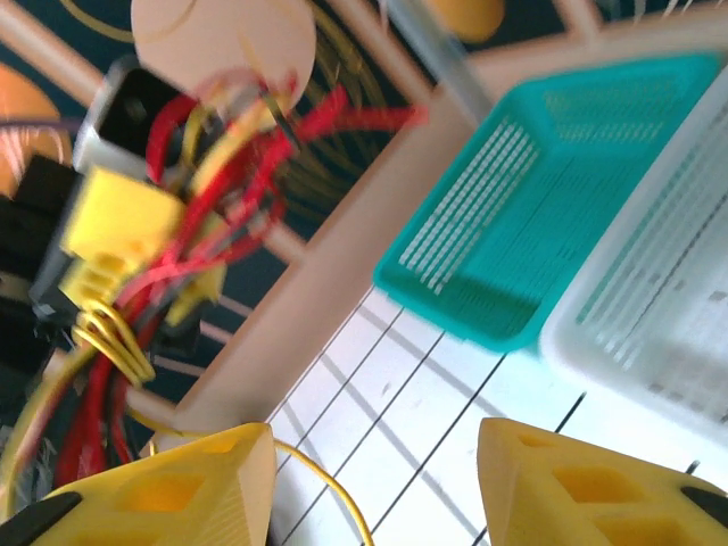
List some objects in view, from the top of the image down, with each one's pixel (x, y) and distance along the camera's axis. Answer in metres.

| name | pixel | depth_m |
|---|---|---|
| teal plastic basket | [488, 255] | 0.606 |
| white plastic basket | [644, 319] | 0.395 |

